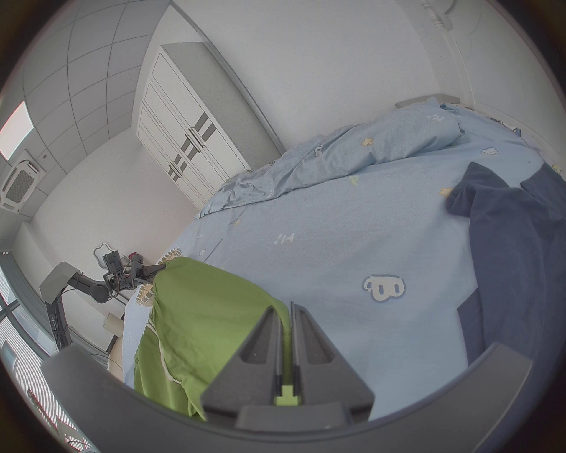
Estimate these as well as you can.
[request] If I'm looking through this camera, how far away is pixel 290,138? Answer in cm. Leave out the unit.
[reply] 142.8
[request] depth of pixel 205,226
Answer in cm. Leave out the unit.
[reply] 83.0
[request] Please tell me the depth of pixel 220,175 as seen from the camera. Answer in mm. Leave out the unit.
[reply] 1496
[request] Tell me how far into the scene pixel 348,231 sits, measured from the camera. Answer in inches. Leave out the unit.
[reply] 10.2
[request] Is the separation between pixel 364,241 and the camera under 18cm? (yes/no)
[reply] no
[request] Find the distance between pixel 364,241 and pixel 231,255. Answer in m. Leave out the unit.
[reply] 0.344
